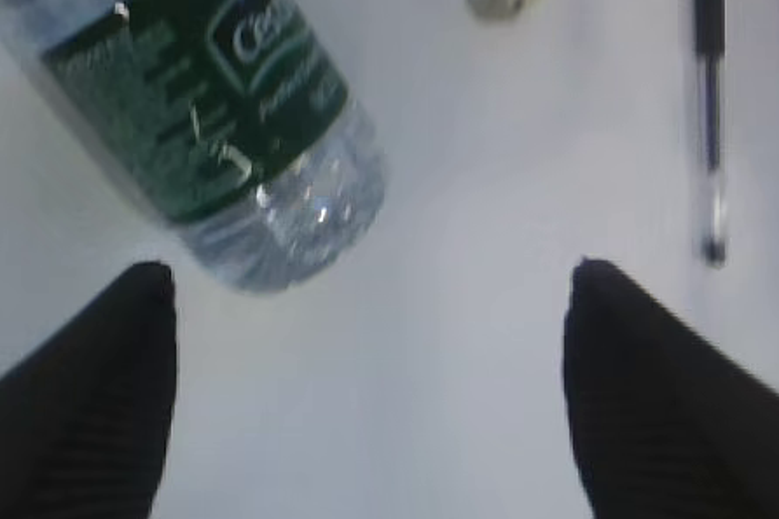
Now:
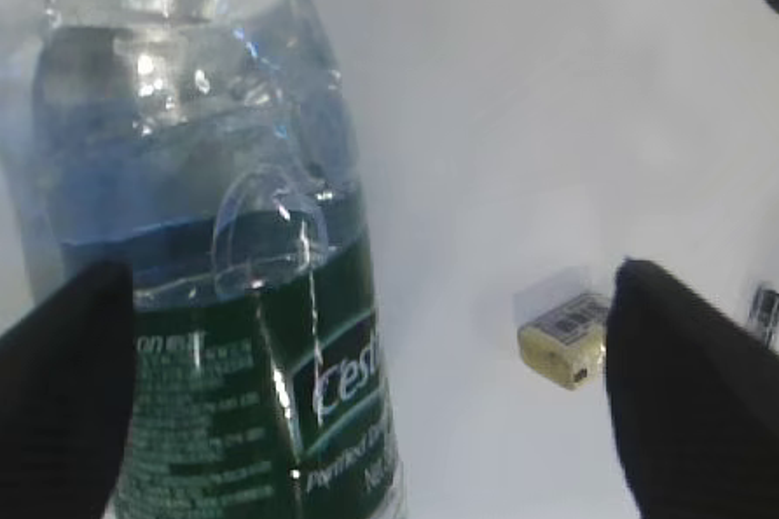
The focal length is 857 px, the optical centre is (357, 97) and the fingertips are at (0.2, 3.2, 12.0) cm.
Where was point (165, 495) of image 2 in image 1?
[165, 160]
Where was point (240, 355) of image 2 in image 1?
[162, 33]
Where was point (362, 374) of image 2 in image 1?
[274, 23]
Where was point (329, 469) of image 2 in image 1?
[273, 100]
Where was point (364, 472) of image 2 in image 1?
[309, 98]
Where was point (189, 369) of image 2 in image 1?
[131, 59]
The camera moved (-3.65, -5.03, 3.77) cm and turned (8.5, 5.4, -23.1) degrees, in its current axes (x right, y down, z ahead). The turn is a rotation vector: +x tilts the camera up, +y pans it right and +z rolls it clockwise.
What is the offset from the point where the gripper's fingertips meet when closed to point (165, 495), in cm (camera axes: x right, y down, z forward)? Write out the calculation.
Same point in image 1: (165, 160)
Lens distortion: small
Without the rotation = (165, 160) rotated by (-8.5, -5.4, 23.1) degrees = (41, 189)
Shift in y = 189 - 495 = -306 px
Pixels from centre = 189 - 97 = 92 px
Depth = (focal length × move down - pixels from centre × move ahead) / shift = (857 × (-5.03) - 92 × 3.77) / (-306) = (-4310.71 - 346.84) / (-306) = -4657.55 / (-306) = 15.2 cm
Right of the camera = (x - centre x) × depth / focal length = (165 - 357) × 15.2 / 857 = -3.4 cm
Down from the camera = (y - centre y) × depth / focal length = (495 - 97) × 15.2 / 857 = 7.1 cm
From the fingertips = (right, down, depth) - fingertips = (-3.4, 7.1, 15.2) - (0.2, 3.2, 12.0) = (-3.6, 3.9, 3.2) cm
Between the fingers? no
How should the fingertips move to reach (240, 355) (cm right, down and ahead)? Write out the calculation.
Same point in image 1: (162, 33)
Lens distortion: small
Without the rotation = (162, 33) rotated by (-8.5, -5.4, 23.1) degrees = (95, 68)
Shift in y = 68 - 355 = -287 px
Pixels from centre = 68 - 97 = -29 px
Depth = (focal length × move down - pixels from centre × move ahead) / shift = (857 × (-5.03) - (-29) × 3.77) / (-287) = (-4310.71 - (-109.33)) / (-287) = -4201.38 / (-287) = 14.6 cm
Right of the camera = (x - centre x) × depth / focal length = (240 - 357) × 14.6 / 857 = -2.0 cm
Down from the camera = (y - centre y) × depth / focal length = (355 - 97) × 14.6 / 857 = 4.4 cm
From the fingertips = (right, down, depth) - fingertips = (-2.0, 4.4, 14.6) - (0.2, 3.2, 12.0) = (-2.2, 1.2, 2.6) cm
Between the fingers? no
